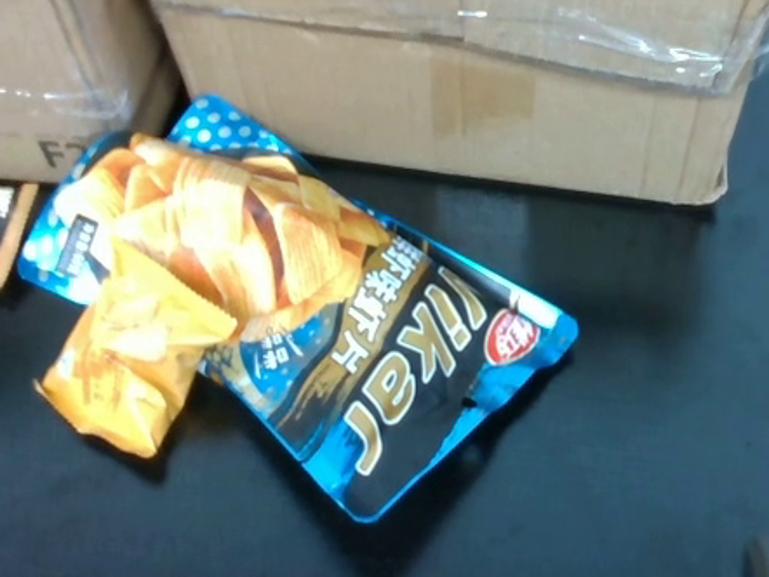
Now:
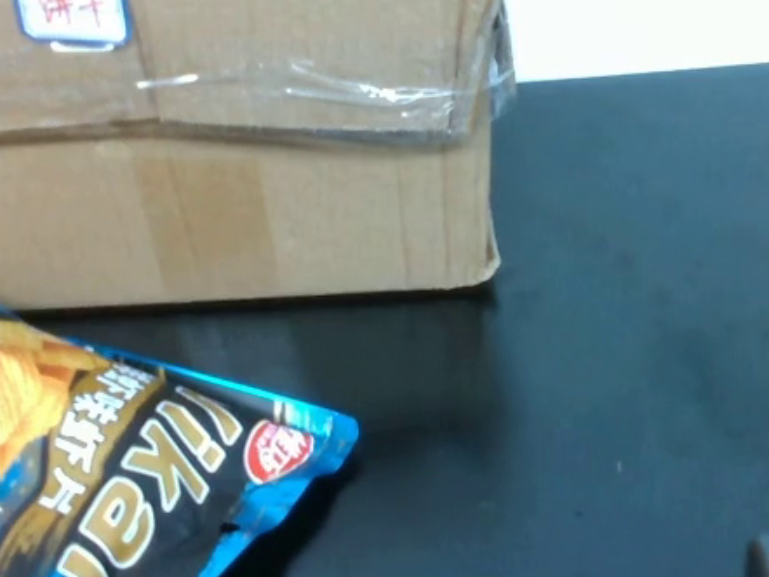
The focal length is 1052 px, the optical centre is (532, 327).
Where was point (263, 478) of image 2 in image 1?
[497, 361]
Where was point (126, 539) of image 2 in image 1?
[394, 402]
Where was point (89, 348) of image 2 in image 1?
[370, 213]
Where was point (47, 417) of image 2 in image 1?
[344, 289]
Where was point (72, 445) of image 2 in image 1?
[361, 316]
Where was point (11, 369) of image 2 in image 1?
[319, 240]
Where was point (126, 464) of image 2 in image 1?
[400, 341]
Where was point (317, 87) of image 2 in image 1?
[603, 34]
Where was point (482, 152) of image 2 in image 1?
[736, 102]
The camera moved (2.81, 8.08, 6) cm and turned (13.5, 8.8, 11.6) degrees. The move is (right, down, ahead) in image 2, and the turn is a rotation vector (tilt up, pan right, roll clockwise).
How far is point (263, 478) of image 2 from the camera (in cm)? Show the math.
In image 1: (497, 361)
Lens distortion: small
With the camera's turn undone = (497, 361) rotated by (-13.5, -8.8, -11.6) degrees = (363, 641)
Disparity in y = 641 - 478 = 163 px
Pixels from centre = 641 - 327 = 314 px
Depth = (focal length * move down - pixels from centre * move ahead) / disparity = (1052 * 8.08 - 314 * 6) / 163 = (8500.16 - 1884) / 163 = 6616.16 / 163 = 40.6 cm
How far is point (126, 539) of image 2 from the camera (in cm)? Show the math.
In image 1: (394, 402)
Lens distortion: small
With the camera's turn undone = (394, 402) rotated by (-13.5, -8.8, -11.6) degrees = (260, 712)
Disparity in y = 712 - 539 = 173 px
Pixels from centre = 712 - 327 = 385 px
Depth = (focal length * move down - pixels from centre * move ahead) / disparity = (1052 * 8.08 - 385 * 6) / 173 = (8500.16 - 2310) / 173 = 6190.16 / 173 = 35.8 cm
